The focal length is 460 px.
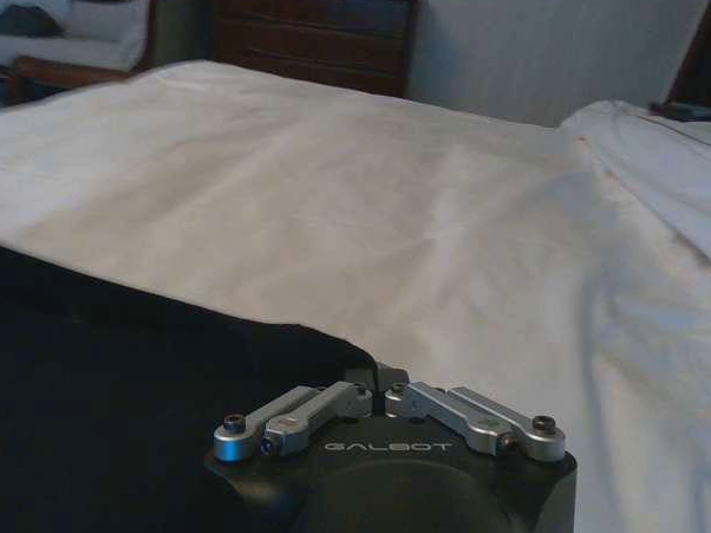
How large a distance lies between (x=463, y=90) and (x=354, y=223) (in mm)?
2715

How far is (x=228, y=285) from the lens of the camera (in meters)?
0.393

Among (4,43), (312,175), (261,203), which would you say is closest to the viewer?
(261,203)

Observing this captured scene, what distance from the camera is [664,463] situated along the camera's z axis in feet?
0.925

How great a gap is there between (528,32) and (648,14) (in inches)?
24.76

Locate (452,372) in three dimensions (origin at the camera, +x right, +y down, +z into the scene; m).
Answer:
(0.069, 0.076, 0.330)

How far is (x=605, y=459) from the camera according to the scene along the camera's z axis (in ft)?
0.918

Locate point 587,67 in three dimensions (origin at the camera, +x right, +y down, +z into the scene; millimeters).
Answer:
(1374, -1177, 2739)

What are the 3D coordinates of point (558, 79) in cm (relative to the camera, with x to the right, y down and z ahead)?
(122.3, -113.0, 279.7)

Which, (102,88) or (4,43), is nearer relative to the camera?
(102,88)

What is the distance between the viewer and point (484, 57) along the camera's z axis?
2812mm

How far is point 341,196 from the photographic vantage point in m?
0.582

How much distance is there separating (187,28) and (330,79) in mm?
867

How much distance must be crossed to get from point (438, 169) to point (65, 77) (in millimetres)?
1225

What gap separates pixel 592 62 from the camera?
272.1 cm

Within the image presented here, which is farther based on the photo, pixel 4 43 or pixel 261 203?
pixel 4 43

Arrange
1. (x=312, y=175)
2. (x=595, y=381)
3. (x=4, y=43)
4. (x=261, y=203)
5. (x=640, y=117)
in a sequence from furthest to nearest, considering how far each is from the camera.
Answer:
(x=4, y=43) > (x=640, y=117) > (x=312, y=175) > (x=261, y=203) > (x=595, y=381)

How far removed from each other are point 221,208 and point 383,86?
2245 mm

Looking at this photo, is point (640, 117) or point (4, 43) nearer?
point (640, 117)

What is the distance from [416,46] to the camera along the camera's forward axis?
2851 mm

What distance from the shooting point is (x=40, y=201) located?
48.2 cm

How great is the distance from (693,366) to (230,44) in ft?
9.049

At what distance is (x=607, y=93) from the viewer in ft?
9.093
